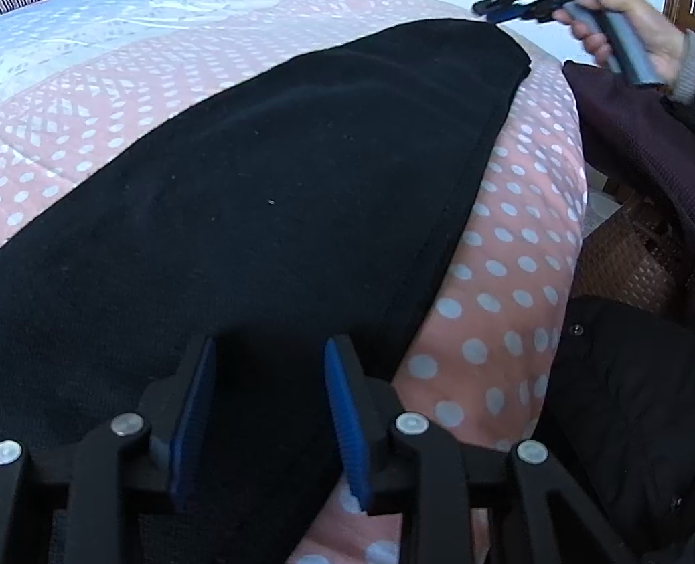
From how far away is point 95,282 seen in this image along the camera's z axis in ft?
0.399

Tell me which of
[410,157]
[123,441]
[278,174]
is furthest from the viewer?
[410,157]

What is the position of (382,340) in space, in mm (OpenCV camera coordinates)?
(12, 19, 130)

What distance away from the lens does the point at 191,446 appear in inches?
3.01

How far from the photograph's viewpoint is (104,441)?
0.064 metres

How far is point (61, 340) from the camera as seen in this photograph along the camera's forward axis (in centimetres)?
10.5

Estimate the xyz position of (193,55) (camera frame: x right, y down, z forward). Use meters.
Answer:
(-0.132, -0.205, 0.309)

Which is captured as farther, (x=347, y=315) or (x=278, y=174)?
(x=278, y=174)

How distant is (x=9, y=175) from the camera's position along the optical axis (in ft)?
0.565

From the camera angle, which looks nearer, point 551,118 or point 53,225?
point 53,225

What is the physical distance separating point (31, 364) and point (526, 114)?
360mm

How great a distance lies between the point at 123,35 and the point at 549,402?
573mm

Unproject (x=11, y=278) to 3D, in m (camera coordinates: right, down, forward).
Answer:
(-0.122, 0.002, 0.113)

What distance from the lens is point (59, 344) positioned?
0.104 m

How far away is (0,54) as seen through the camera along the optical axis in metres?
0.365

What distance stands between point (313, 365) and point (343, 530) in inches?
1.97

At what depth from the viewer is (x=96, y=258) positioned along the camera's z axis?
12.8 cm

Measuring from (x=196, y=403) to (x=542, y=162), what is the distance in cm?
25.3

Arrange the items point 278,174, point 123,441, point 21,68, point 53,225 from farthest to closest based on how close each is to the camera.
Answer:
1. point 21,68
2. point 278,174
3. point 53,225
4. point 123,441

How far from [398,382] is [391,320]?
21mm

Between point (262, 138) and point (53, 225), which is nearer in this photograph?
point (53, 225)

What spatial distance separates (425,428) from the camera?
0.081m

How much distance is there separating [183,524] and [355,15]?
0.568 meters
